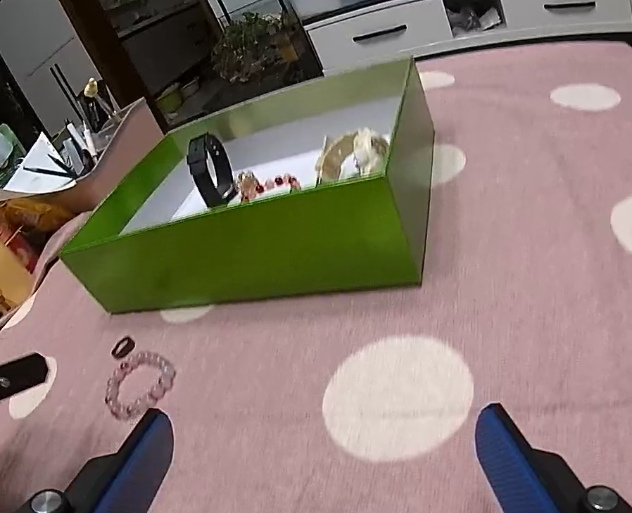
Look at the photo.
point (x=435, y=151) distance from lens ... 34.8 cm
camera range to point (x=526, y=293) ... 20.7 cm
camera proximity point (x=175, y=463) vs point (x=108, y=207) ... point (x=175, y=463)
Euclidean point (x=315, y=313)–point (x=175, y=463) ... 12.0 cm
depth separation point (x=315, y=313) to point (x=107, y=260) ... 3.9 cm
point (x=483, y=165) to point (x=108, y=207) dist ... 32.5 cm
